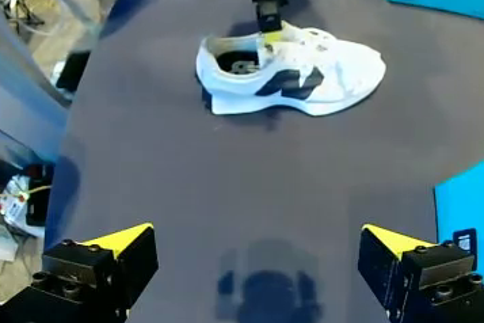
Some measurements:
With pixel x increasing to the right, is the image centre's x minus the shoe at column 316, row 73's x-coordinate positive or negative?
Negative.
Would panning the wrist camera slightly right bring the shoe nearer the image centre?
Yes.
